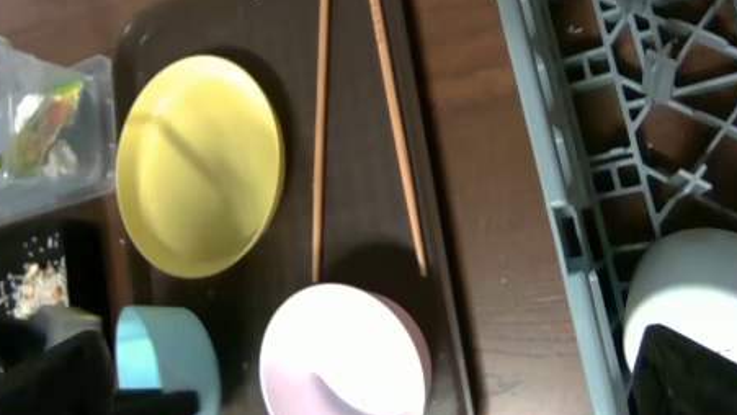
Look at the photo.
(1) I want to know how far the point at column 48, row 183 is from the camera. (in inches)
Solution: 18.6 inches
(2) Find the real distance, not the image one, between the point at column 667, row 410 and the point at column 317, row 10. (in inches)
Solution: 15.0 inches
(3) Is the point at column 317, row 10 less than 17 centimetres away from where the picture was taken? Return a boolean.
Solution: False
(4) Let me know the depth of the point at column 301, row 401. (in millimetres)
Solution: 381 millimetres
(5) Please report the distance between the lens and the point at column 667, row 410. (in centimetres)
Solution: 8.8 centimetres
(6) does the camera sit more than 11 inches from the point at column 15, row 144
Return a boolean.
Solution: True
